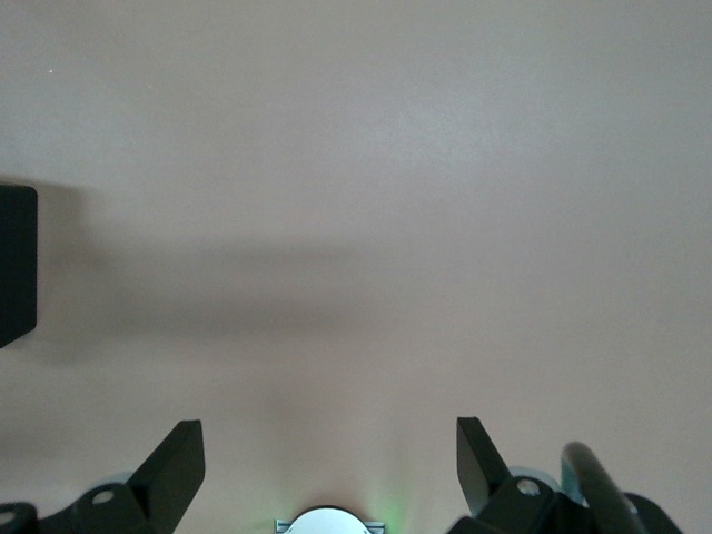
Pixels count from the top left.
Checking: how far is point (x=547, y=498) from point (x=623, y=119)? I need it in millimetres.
Approximately 641mm.
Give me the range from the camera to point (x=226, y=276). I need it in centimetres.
Approximately 65.2cm.
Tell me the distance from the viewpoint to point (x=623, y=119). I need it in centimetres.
Approximately 59.0cm.
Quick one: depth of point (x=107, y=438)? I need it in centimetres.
Approximately 71.3cm.
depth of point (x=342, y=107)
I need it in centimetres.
Approximately 59.9cm.
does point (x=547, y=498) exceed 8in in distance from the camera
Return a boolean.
False
